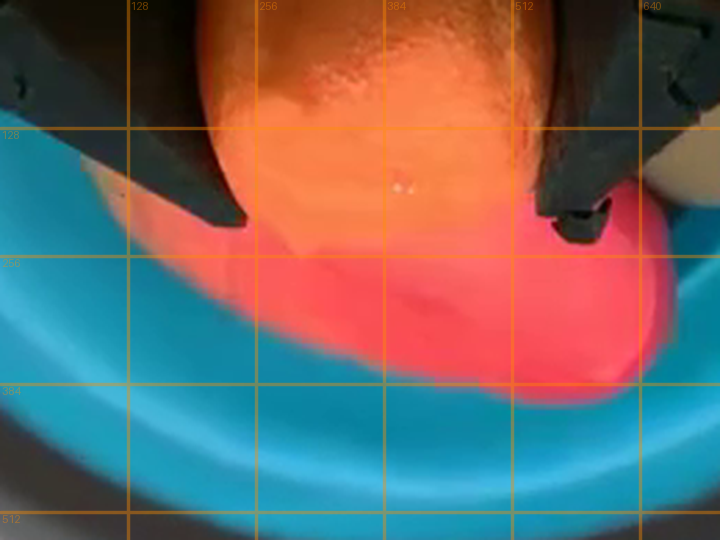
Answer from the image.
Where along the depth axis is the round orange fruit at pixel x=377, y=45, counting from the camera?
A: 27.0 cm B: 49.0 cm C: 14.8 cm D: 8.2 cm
D
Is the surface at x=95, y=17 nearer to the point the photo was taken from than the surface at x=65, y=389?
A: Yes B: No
A
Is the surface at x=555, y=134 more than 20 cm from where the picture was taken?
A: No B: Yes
A
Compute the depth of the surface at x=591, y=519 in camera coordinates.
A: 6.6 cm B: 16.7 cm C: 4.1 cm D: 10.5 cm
B
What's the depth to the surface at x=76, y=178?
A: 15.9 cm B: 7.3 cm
A
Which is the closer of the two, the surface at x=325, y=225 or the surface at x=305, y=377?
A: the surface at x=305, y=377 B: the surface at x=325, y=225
B
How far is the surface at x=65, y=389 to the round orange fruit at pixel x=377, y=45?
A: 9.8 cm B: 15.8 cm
A
